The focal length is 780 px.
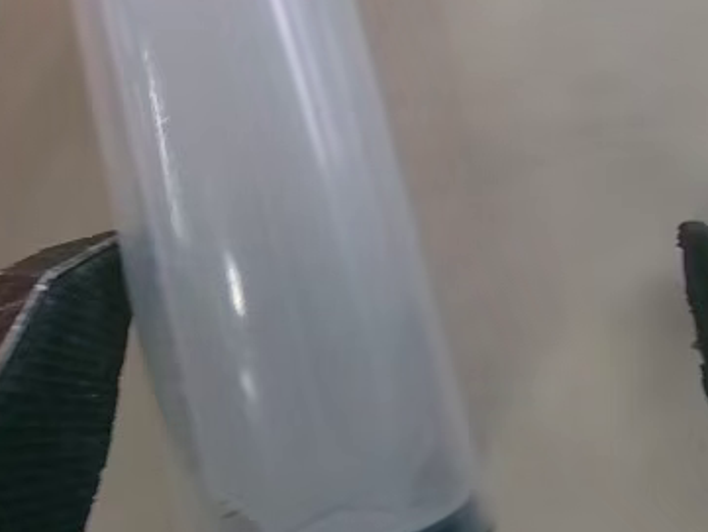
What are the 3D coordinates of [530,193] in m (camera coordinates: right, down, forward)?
(0.025, -0.010, 0.111)

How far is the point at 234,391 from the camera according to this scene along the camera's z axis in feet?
0.28

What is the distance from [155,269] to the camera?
9.0 centimetres

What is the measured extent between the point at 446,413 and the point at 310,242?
0.090 feet

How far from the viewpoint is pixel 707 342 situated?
0.310 ft

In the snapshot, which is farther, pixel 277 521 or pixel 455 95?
pixel 455 95

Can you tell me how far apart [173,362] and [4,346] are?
0.03 m

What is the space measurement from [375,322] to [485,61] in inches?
1.89

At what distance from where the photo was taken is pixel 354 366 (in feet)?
0.29

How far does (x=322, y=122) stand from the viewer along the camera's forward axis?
93 millimetres

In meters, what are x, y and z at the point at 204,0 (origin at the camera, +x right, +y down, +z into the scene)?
(-0.017, -0.031, 0.088)

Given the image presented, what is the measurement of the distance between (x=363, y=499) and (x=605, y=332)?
0.129 ft

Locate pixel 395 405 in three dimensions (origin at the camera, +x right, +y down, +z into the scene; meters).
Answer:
(0.005, 0.016, 0.091)

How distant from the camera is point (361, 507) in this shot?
0.09 meters

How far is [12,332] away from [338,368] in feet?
0.11

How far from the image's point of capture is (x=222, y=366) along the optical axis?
0.09 meters

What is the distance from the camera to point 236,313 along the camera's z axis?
0.286 ft

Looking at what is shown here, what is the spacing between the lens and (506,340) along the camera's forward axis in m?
0.10
